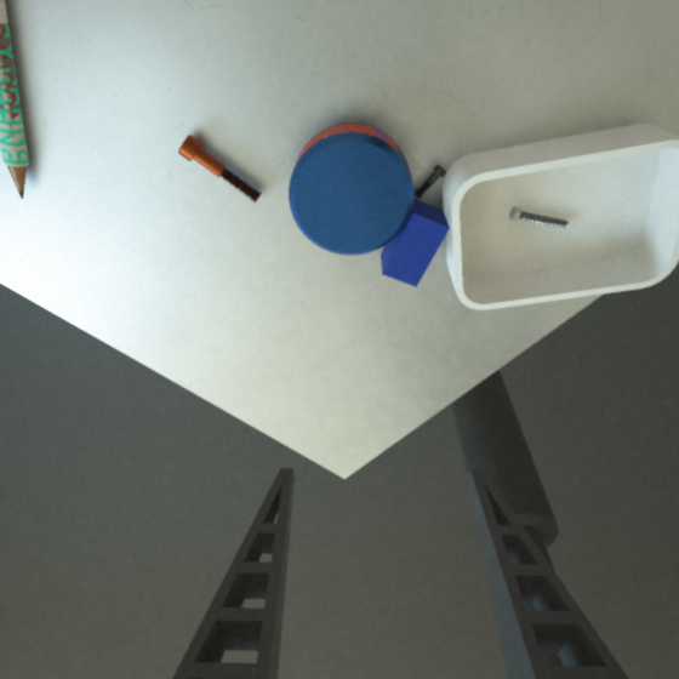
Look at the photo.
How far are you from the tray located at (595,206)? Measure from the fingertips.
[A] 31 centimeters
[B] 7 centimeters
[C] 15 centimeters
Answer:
[A] 31 centimeters
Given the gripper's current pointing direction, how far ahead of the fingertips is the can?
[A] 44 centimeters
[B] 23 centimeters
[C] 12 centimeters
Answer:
[B] 23 centimeters
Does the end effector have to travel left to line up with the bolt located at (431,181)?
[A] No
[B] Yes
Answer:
[A] No
